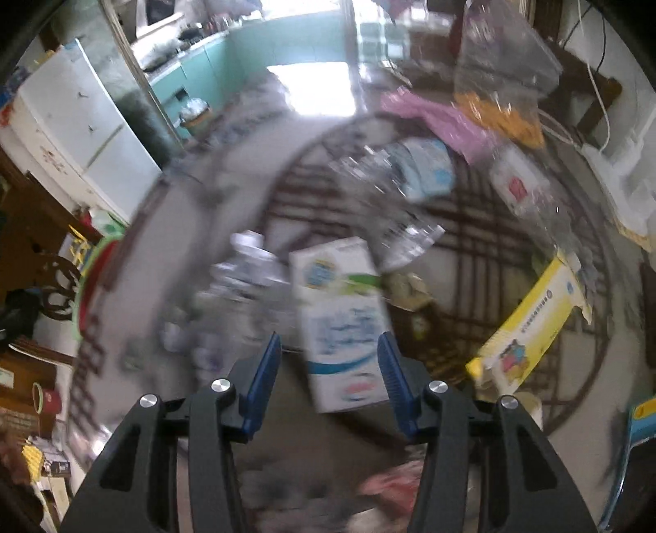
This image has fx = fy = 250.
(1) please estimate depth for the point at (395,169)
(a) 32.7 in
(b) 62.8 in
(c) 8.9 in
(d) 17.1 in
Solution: c
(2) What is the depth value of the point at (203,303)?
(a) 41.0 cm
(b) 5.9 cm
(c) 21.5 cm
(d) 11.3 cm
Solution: c
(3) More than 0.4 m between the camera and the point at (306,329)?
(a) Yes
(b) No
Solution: b
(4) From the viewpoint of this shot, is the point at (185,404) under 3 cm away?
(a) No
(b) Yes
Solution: a
